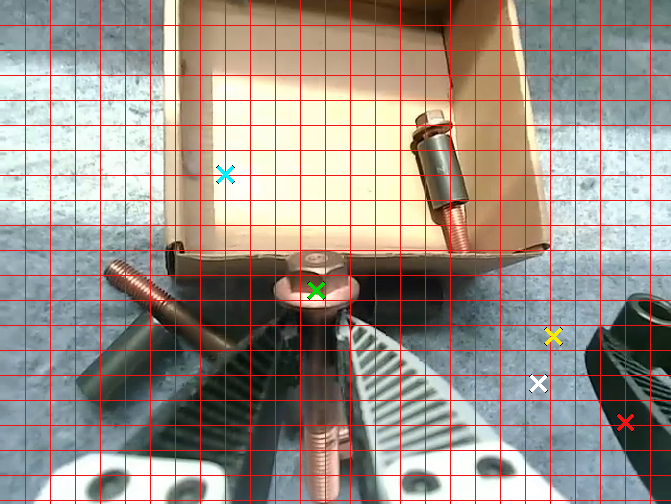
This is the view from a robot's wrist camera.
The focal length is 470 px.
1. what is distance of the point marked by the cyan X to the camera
215 mm
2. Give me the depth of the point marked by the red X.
140 mm
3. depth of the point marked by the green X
118 mm
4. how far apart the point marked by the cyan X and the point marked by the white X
184 mm
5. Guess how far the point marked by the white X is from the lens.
238 mm
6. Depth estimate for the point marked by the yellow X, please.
248 mm
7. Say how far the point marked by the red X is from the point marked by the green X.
102 mm
